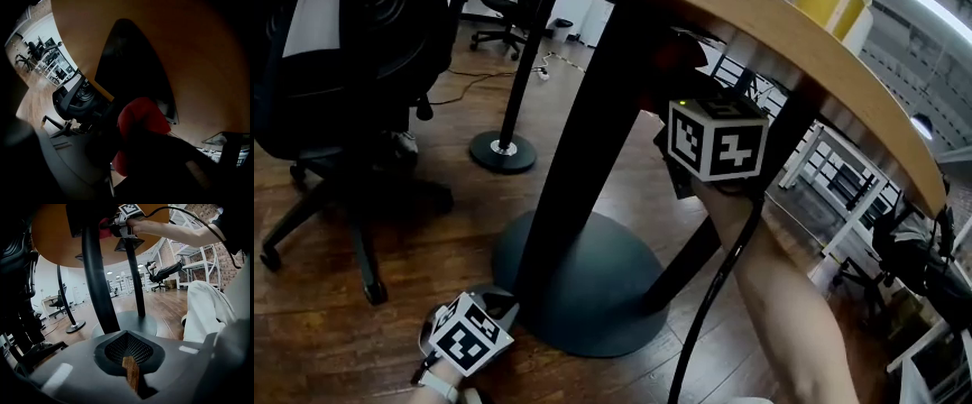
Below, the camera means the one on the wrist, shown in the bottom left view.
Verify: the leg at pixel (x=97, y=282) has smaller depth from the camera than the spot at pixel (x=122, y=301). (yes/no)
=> yes
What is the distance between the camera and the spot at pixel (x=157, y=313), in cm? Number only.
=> 56.3
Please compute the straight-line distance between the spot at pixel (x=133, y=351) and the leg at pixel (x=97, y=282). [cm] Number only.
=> 21.0
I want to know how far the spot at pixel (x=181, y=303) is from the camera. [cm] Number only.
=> 62.6
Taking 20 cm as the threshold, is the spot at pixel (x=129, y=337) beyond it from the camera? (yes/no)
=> no
